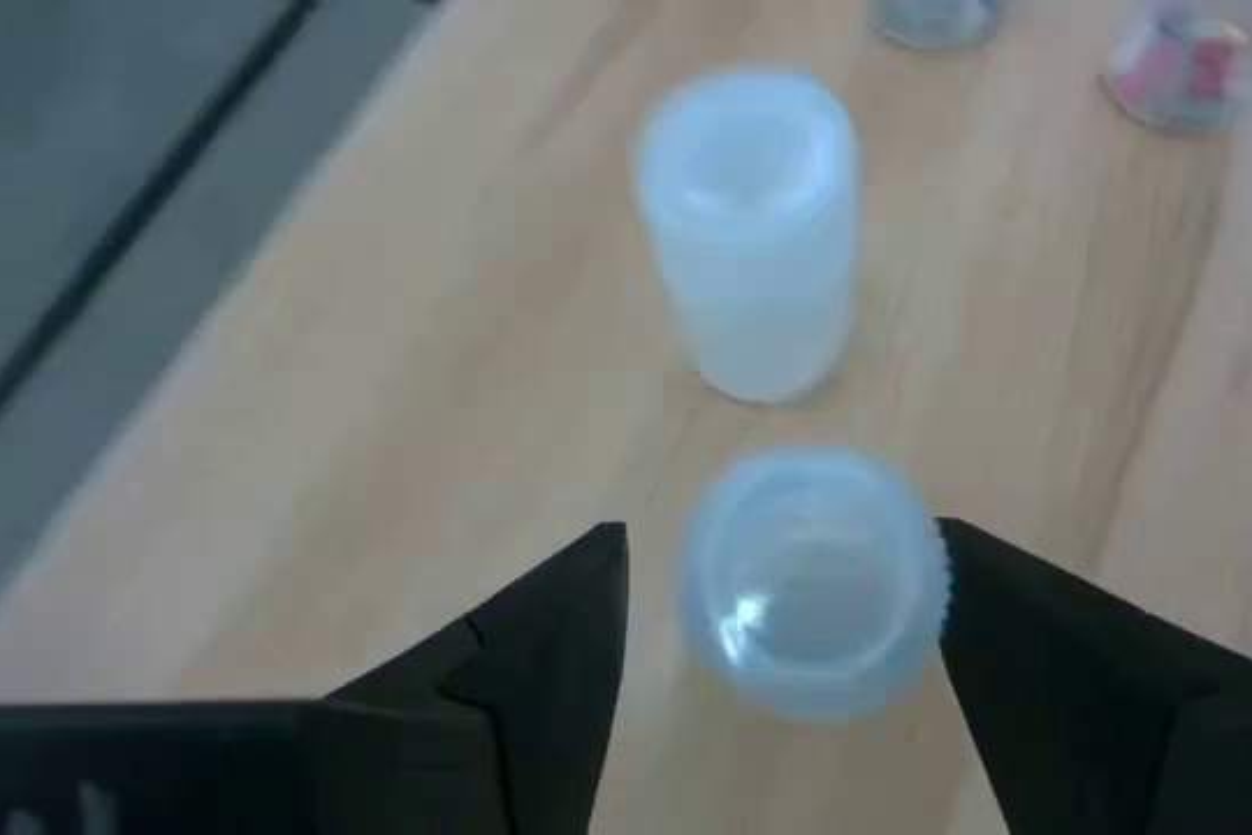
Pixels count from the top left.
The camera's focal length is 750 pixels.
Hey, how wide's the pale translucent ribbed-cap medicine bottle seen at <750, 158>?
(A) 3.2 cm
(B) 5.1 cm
A
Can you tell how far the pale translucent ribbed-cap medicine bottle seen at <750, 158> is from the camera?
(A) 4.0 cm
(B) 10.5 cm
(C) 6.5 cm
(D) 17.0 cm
B
